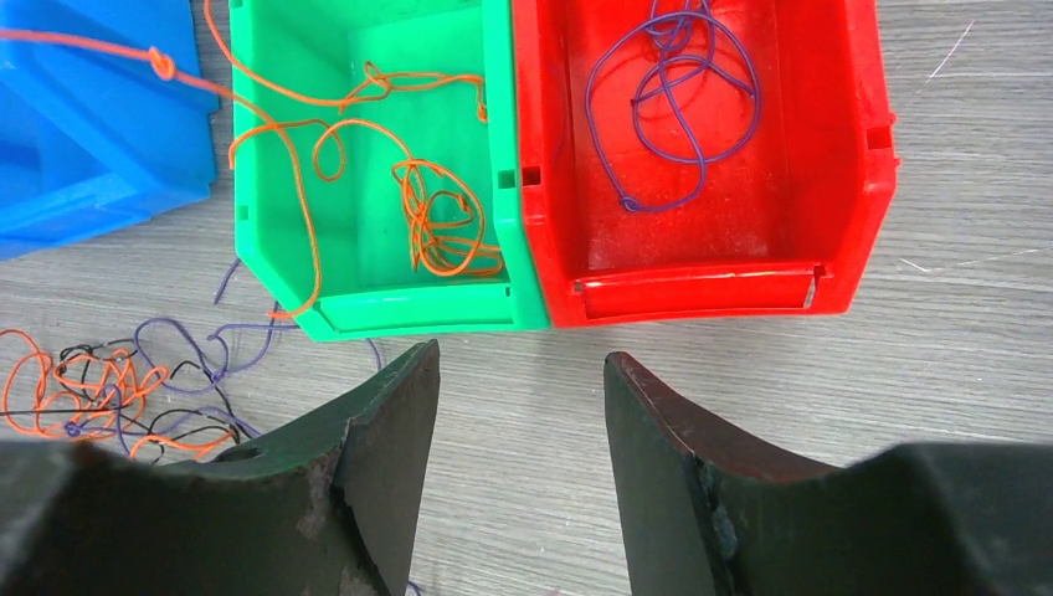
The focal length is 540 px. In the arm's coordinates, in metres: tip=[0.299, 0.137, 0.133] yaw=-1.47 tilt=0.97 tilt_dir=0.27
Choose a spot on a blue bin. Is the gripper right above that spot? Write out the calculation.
Blue bin: at (107, 155)
Going straight down, the gripper lands at: (582, 349)
Error right in the picture ≈ -0.206 m
Error up in the picture ≈ 0.088 m
Picture right, in the arm's axes = (cos(yaw), sin(yaw)) = (cos(-1.47), sin(-1.47)) = (0.101, -0.995)
Picture up, in the arm's axes = (-sin(yaw), cos(yaw)) = (0.995, 0.101)
Move = error right * picture right + error up * picture up = -0.206 * (0.101, -0.995) + 0.088 * (0.995, 0.101) = (0.067, 0.214) m
New position = tip + move = (0.299, 0.137) + (0.067, 0.214) = (0.366, 0.351) m
Distance to move = sqrt(0.067^2 + 0.214^2) = 0.224 m
Lined up (within 0.02 m)? 0.224 >= 0.02, so no
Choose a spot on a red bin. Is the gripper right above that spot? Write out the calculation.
Red bin: at (656, 251)
Going straight down, the gripper lands at: (582, 349)
Error right in the picture ≈ 0.036 m
Error up in the picture ≈ 0.048 m
Picture right, in the arm's axes = (cos(yaw), sin(yaw)) = (cos(-1.47), sin(-1.47)) = (0.101, -0.995)
Picture up, in the arm's axes = (-sin(yaw), cos(yaw)) = (0.995, 0.101)
Move = error right * picture right + error up * picture up = 0.036 * (0.101, -0.995) + 0.048 * (0.995, 0.101) = (0.051, -0.031) m
New position = tip + move = (0.299, 0.137) + (0.051, -0.031) = (0.350, 0.106) m
Distance to move = sqrt(0.051^2 + (-0.031)^2) = 0.060 m
Lined up (within 0.02 m)? 0.060 >= 0.02, so no
